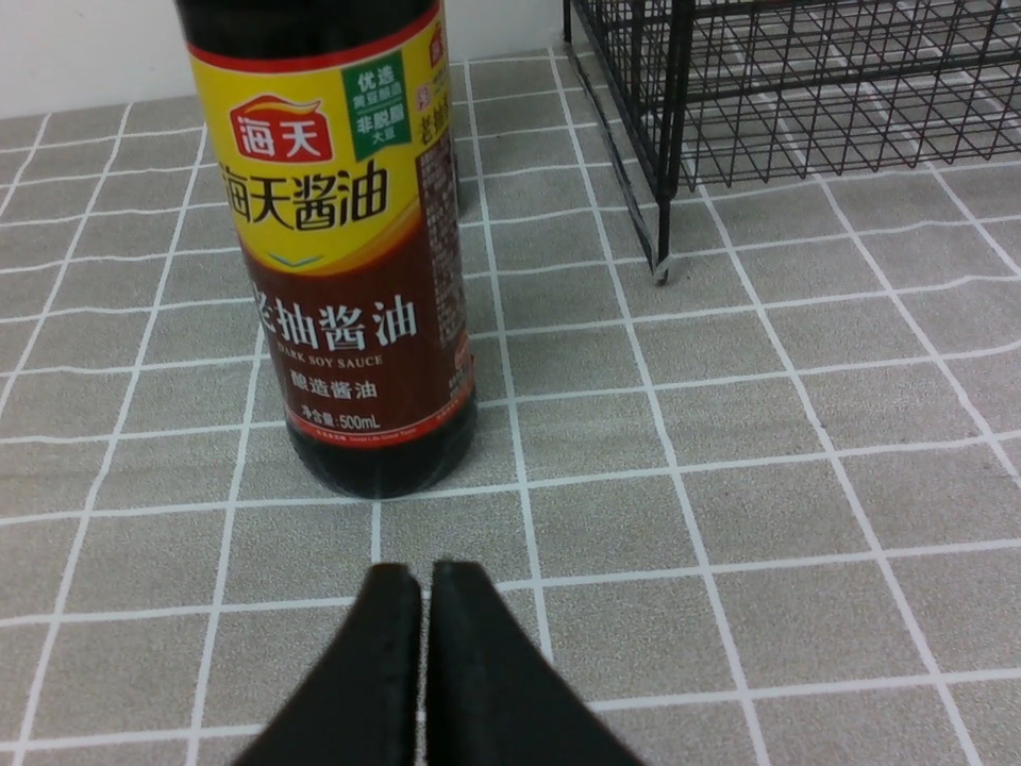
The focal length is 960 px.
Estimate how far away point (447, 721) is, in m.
0.093
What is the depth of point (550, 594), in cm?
27.6
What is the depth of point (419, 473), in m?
0.301
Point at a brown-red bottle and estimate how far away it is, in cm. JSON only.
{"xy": [355, 266], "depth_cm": 24.6}
